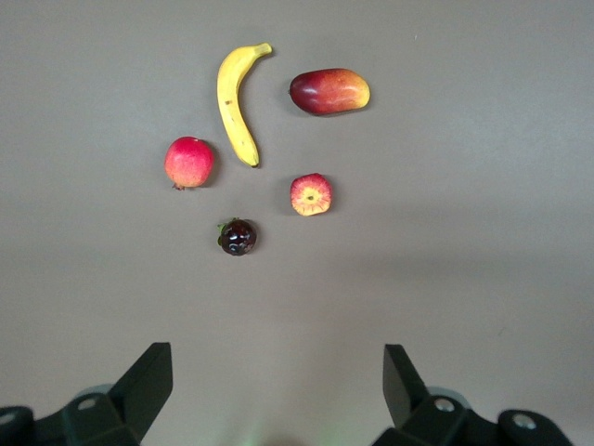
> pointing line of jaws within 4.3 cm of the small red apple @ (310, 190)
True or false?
False
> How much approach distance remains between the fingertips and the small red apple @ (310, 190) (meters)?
0.396
